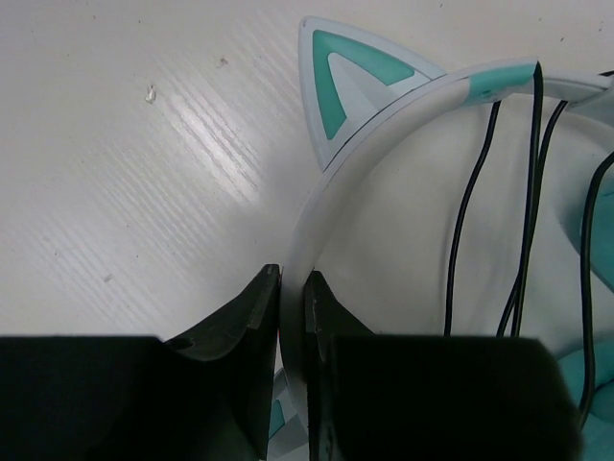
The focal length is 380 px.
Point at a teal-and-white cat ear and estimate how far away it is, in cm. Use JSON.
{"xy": [355, 72], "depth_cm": 13.0}
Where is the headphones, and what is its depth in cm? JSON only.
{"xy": [369, 90], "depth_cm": 13.0}
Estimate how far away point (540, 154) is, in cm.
16.1
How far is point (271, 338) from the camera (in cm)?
11.9
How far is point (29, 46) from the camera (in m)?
0.152
